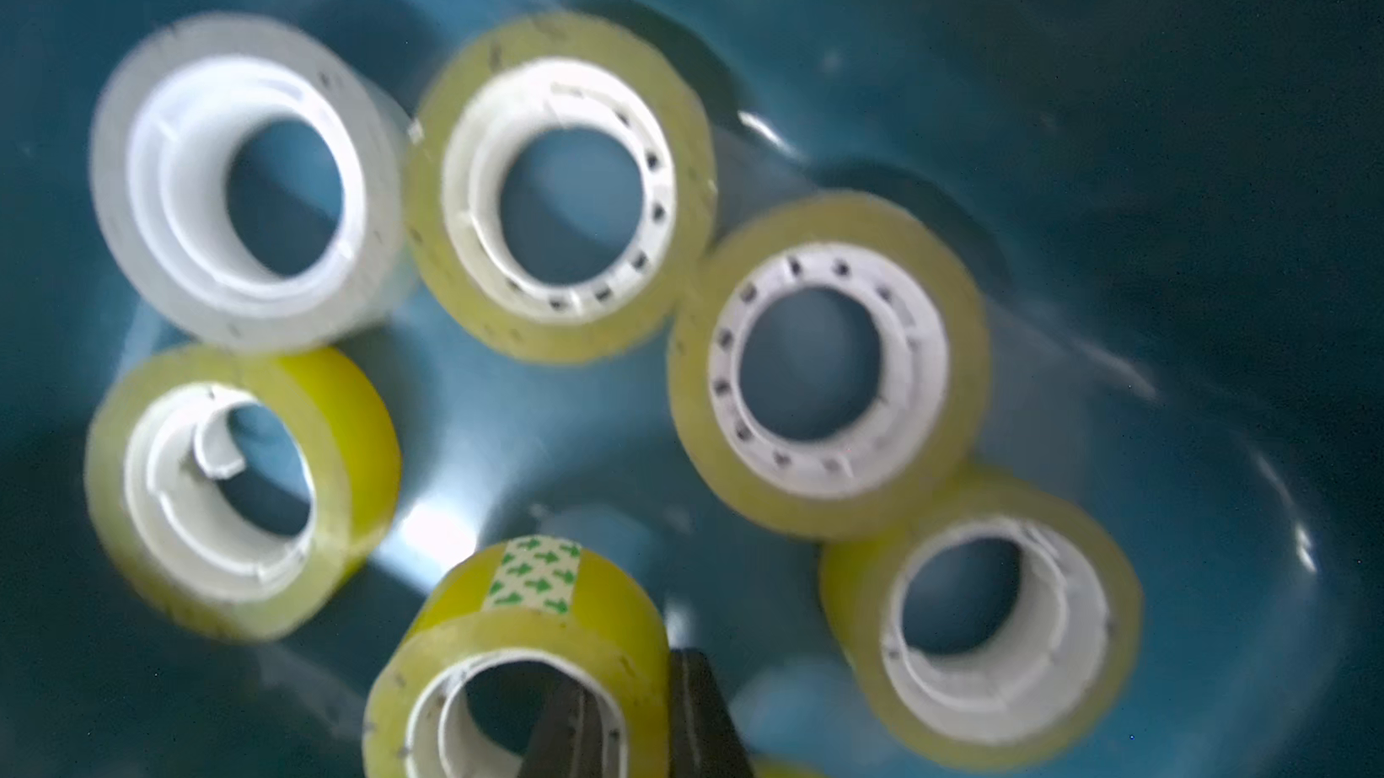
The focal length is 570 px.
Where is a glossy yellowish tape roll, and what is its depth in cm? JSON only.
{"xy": [996, 707], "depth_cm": 9.5}
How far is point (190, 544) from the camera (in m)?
0.102
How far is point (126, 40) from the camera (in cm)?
8.8
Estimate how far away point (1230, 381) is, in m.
0.095
